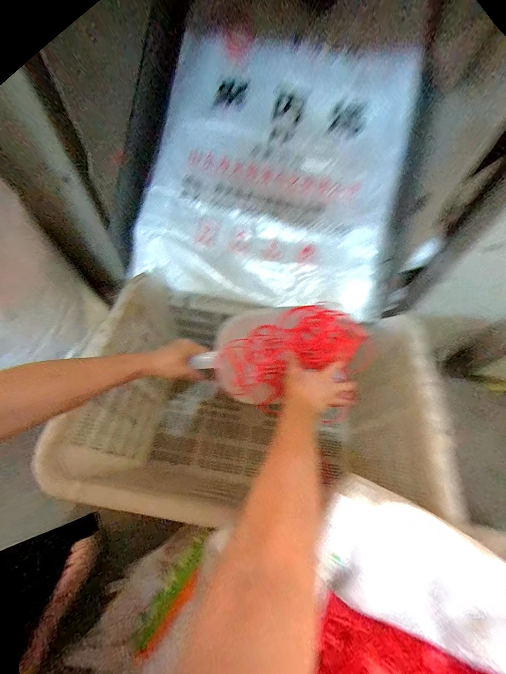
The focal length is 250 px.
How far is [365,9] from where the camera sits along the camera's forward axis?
54.5 cm

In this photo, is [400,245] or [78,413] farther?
[400,245]

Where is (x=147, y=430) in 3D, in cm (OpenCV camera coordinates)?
(-26.1, 23.2, 63.1)

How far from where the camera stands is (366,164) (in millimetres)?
575

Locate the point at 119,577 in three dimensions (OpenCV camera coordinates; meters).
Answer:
(-0.259, 0.468, 0.495)

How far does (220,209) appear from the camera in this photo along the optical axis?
597mm

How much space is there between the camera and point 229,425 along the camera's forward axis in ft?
2.23

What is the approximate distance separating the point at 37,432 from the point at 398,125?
86.8cm

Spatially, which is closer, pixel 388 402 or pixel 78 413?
pixel 78 413

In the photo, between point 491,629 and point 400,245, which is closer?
point 491,629

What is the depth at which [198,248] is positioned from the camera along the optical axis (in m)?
0.59

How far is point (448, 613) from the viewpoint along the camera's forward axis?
27.4 cm

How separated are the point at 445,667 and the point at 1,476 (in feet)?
2.12

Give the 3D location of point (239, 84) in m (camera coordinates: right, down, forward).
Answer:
(-0.030, -0.577, 0.581)

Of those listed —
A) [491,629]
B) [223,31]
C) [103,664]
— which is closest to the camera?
[491,629]

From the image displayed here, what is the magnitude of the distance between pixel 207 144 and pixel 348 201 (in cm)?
34.7

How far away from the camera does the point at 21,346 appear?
51.2cm

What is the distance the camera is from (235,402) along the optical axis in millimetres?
702

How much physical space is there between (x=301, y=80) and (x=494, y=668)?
3.185 ft

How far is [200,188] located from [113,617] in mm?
878

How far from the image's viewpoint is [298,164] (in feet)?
1.95

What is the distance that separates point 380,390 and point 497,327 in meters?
0.29

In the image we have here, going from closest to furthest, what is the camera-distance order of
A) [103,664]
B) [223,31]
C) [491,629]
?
1. [491,629]
2. [103,664]
3. [223,31]
